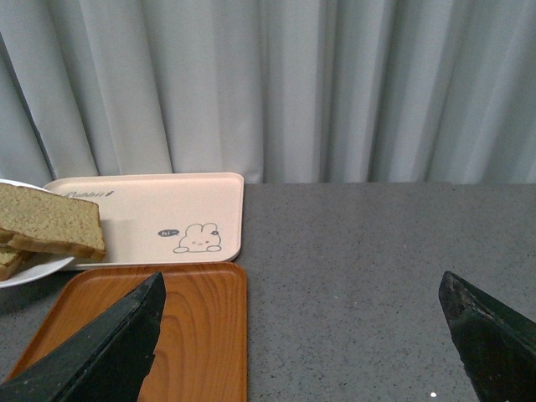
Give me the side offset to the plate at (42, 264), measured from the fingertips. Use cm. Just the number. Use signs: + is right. -29.5
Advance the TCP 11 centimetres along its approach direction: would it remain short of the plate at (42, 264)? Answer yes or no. Yes
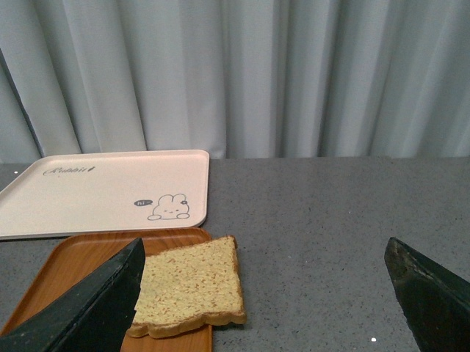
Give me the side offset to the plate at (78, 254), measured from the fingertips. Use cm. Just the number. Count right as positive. -23.1
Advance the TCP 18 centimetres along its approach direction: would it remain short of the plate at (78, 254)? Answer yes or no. Yes
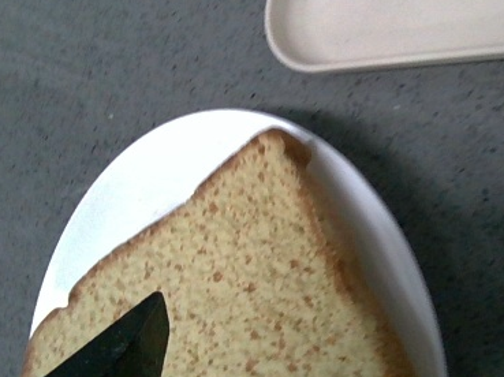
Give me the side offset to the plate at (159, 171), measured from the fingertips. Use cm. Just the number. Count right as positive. -9.1
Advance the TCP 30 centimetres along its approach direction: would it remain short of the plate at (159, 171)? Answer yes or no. No
